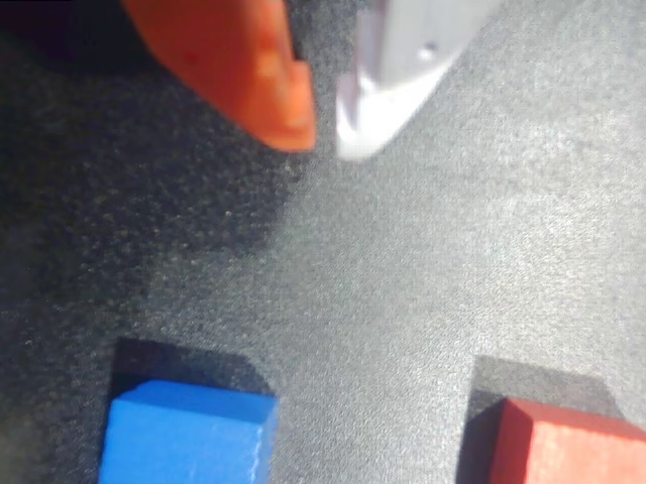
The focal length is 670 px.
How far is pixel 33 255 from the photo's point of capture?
0.512 feet

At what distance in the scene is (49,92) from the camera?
161mm

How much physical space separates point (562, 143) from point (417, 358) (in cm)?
6.3

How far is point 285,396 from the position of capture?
153 mm

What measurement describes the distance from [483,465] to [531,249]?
0.052m

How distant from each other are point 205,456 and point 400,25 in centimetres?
10.4

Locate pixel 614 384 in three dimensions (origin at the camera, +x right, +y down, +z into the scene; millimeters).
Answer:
(63, 34, 152)

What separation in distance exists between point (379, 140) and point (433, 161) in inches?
0.55

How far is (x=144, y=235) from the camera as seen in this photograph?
157 millimetres

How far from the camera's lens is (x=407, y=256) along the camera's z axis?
0.156m

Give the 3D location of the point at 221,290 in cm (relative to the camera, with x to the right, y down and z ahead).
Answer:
(-2.9, 1.2, 15.5)

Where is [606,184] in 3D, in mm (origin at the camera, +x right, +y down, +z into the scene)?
(63, -13, 157)

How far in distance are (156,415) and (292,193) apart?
0.060 metres

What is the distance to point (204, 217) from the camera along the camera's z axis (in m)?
0.157

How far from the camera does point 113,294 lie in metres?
0.155

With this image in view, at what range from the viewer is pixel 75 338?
0.505 ft

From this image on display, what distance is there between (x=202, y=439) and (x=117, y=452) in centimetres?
1.7

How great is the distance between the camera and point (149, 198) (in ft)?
0.517
